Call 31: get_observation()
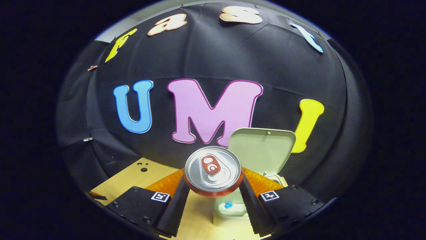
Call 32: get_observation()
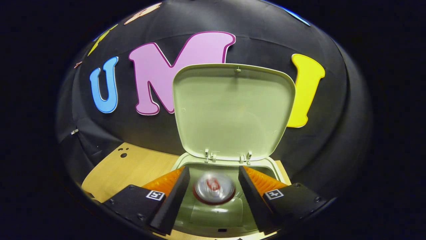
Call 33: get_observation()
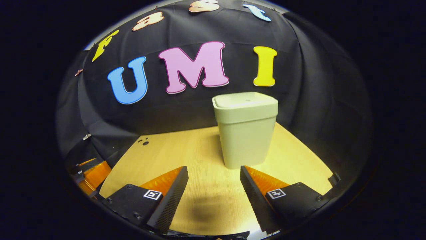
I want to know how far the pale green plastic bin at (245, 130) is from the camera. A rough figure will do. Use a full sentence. The distance between the lens and the pale green plastic bin at (245, 130) is 285 mm.
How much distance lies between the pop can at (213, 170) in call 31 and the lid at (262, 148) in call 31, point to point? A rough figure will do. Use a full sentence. Between the pop can at (213, 170) in call 31 and the lid at (262, 148) in call 31, the distance is 214 mm.
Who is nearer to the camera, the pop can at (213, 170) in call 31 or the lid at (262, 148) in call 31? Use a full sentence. Of the pop can at (213, 170) in call 31 and the lid at (262, 148) in call 31, the lower depth value goes to the pop can.
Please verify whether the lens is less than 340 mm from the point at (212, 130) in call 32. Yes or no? Yes.
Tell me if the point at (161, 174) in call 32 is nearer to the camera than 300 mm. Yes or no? No.
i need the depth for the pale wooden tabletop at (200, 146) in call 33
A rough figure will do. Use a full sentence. In camera coordinates, the pale wooden tabletop at (200, 146) in call 33 has a depth of 572 mm.
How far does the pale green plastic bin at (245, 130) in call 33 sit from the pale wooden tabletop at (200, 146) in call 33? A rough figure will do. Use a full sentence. As the crow flies, the pale wooden tabletop at (200, 146) in call 33 to the pale green plastic bin at (245, 130) in call 33 is 352 mm.
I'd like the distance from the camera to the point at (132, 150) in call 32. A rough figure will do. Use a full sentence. From the lens, the point at (132, 150) in call 32 is about 574 mm away.
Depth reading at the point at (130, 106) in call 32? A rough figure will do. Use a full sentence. The image puts the point at (130, 106) in call 32 at a depth of 336 mm.
